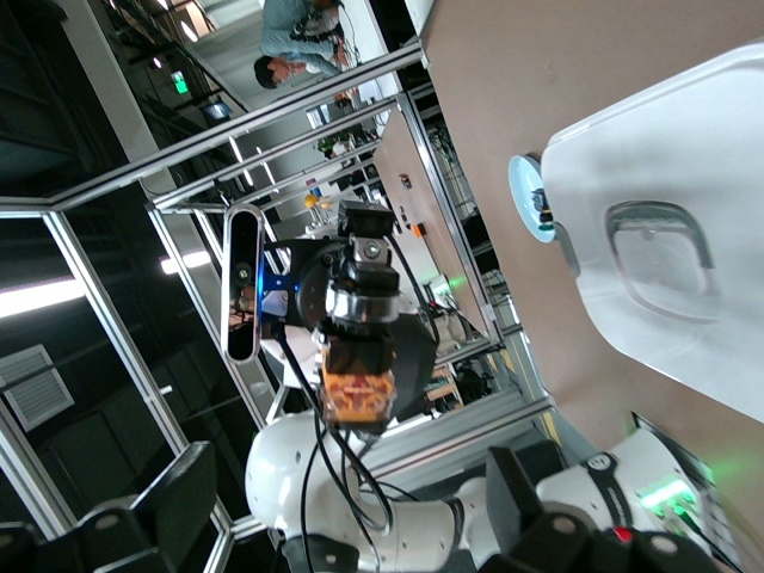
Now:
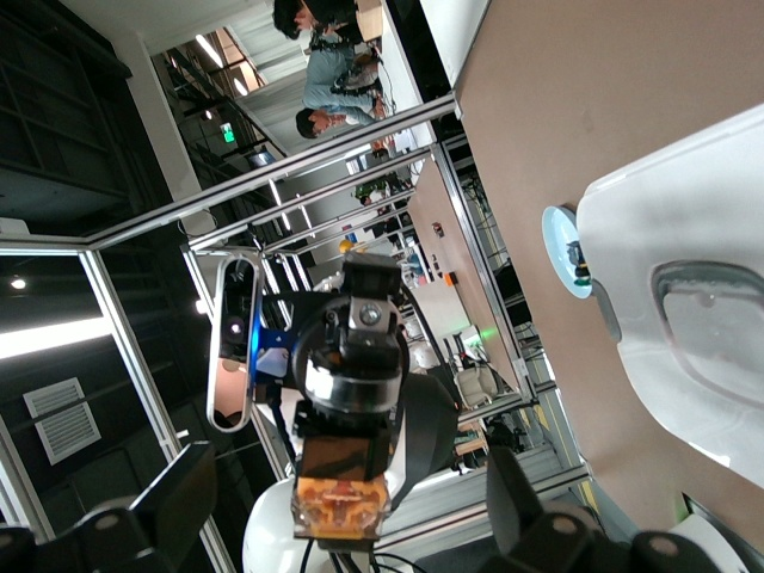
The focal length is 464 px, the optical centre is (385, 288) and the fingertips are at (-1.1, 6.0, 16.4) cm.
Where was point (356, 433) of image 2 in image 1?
[368, 339]
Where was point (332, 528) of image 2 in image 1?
[352, 413]
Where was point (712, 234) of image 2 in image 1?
[651, 178]
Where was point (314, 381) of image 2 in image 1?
[333, 301]
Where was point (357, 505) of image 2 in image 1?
[370, 395]
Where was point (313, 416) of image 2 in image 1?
[333, 329]
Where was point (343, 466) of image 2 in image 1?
[359, 364]
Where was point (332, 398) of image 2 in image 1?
[349, 312]
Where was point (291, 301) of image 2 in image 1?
[289, 248]
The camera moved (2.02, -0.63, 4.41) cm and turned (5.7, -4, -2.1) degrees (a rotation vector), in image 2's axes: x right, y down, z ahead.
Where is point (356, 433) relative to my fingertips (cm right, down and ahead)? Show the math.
Same point in image 1: (368, 339)
Lens distortion: small
Without the rotation = (368, 339) rotated by (-5.7, 4, 2.1) degrees = (398, 386)
Parallax in y = 386 - 433 = -47 px
Pixels from centre = 386 - 288 = 98 px
Depth = (focal length × move down - pixels from centre × move ahead) / parallax = (464 × (-0.63) - 98 × 4.41) / (-47) = (-292.32 - 432.18) / (-47) = -724.5 / (-47) = 15.4 cm
Right of the camera = (x - centre x) × depth / focal length = (356 - 385) × 15.4 / 464 = -1.0 cm
Down from the camera = (y - centre y) × depth / focal length = (433 - 288) × 15.4 / 464 = 4.8 cm
From the fingertips = (right, down, depth) - fingertips = (-1.0, 4.8, 15.4) - (-1.1, 6.0, 16.4) = (0.1, -1.2, -1.0) cm
Between the fingers? maybe
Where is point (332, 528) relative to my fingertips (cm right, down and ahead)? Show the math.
Same point in image 1: (352, 413)
Lens distortion: small
Without the rotation = (352, 413) rotated by (-5.7, 4, 2.1) degrees = (378, 463)
Parallax in y = 463 - 528 = -65 px
Pixels from centre = 463 - 288 = 175 px
Depth = (focal length × move down - pixels from centre × move ahead) / parallax = (464 × (-0.63) - 175 × 4.41) / (-65) = (-292.32 - 771.75) / (-65) = -1064.07 / (-65) = 16.4 cm
Right of the camera = (x - centre x) × depth / focal length = (332 - 385) × 16.4 / 464 = -1.9 cm
Down from the camera = (y - centre y) × depth / focal length = (528 - 288) × 16.4 / 464 = 8.5 cm
From the fingertips = (right, down, depth) - fingertips = (-1.9, 8.5, 16.4) - (-1.1, 6.0, 16.4) = (-0.8, 2.5, 0.0) cm
Between the fingers? no
